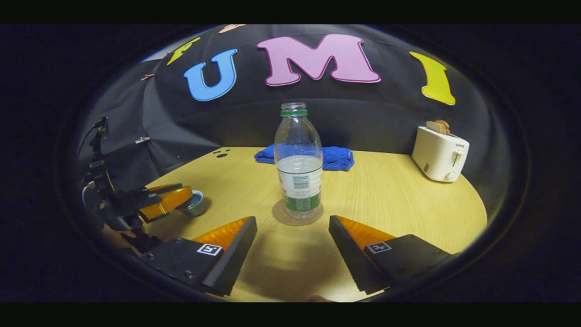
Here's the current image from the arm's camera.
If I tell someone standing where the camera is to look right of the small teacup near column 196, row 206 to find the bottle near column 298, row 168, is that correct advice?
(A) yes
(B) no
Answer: A
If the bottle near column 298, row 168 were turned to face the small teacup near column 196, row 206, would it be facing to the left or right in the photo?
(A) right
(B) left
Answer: B
